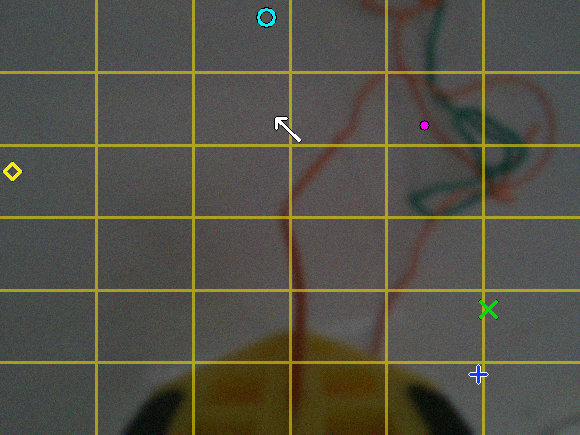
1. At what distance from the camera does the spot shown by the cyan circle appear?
0.163 m
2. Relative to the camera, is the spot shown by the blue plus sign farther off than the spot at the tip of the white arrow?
yep
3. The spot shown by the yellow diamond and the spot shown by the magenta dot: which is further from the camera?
the spot shown by the magenta dot
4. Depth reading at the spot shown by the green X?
0.207 m
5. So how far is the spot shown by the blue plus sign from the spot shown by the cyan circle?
0.223 m
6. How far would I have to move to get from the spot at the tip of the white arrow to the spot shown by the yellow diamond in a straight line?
0.108 m
